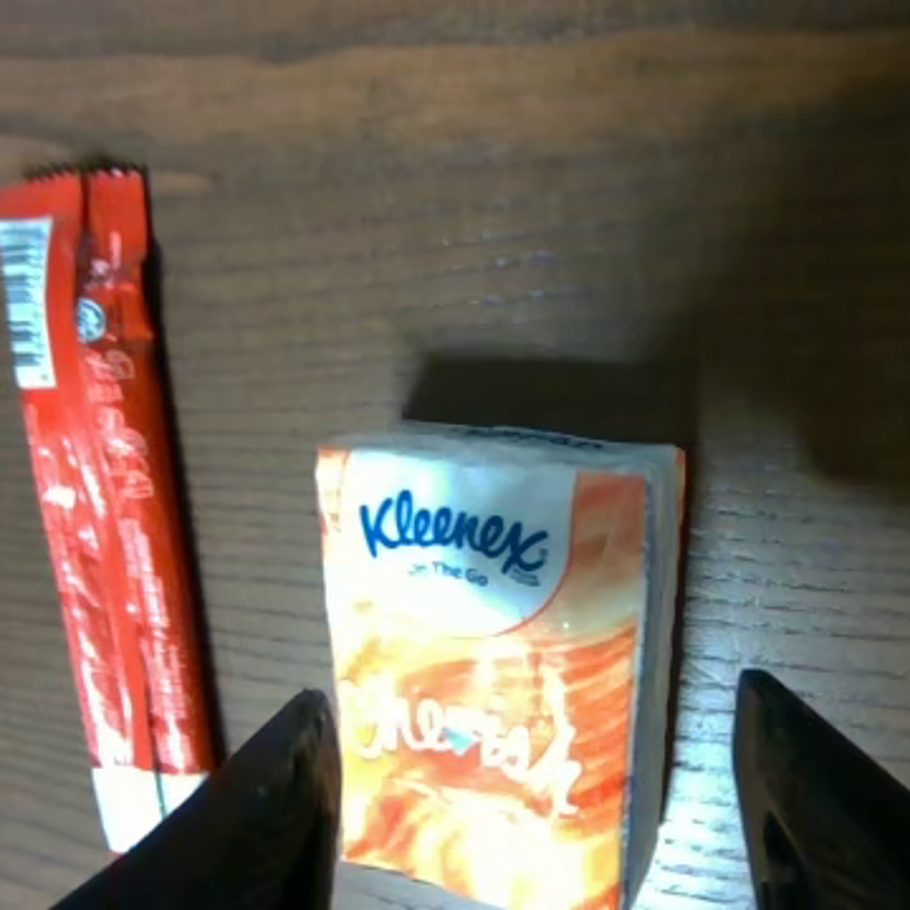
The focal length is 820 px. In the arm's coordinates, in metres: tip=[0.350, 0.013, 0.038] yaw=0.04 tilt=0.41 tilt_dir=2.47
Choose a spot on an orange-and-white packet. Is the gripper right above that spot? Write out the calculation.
Orange-and-white packet: pixel (499, 529)
Going straight down, the gripper lands at: (553, 692)
Error right in the picture ≈ -0.007 m
Error up in the picture ≈ 0.022 m
Picture right, in the arm's axes = (cos(yaw), sin(yaw)) = (cos(0.04), sin(0.04)) = (0.999, 0.040)
Picture up, in the arm's axes = (-sin(yaw), cos(yaw)) = (-0.040, 0.999)
Move = error right × picture right + error up × picture up = -0.007 × (0.999, 0.040) + 0.022 × (-0.040, 0.999) = (-0.008, 0.022) m
New position = tip + move = (0.350, 0.013) + (-0.008, 0.022) = (0.342, 0.035) m
Distance to move = √((-0.008)² + 0.022²) = 0.023 m
Lined up (within 0.02 m)? 0.023 ≥ 0.02, so no
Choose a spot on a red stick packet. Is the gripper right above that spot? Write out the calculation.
Red stick packet: pixel (72, 216)
Going straight down, the gripper lands at: (553, 692)
Error right in the picture ≈ -0.100 m
Error up in the picture ≈ 0.068 m
Picture right, in the arm's axes = (cos(yaw), sin(yaw)) = (cos(0.04), sin(0.04)) = (0.999, 0.040)
Picture up, in the arm's axes = (-sin(yaw), cos(yaw)) = (-0.040, 0.999)
Move = error right × picture right + error up × picture up = -0.100 × (0.999, 0.040) + 0.068 × (-0.040, 0.999) = (-0.103, 0.064) m
New position = tip + move = (0.350, 0.013) + (-0.103, 0.064) = (0.247, 0.077) m
Distance to move = √((-0.103)² + 0.064²) = 0.121 m
Lined up (within 0.02 m)? 0.121 ≥ 0.02, so no
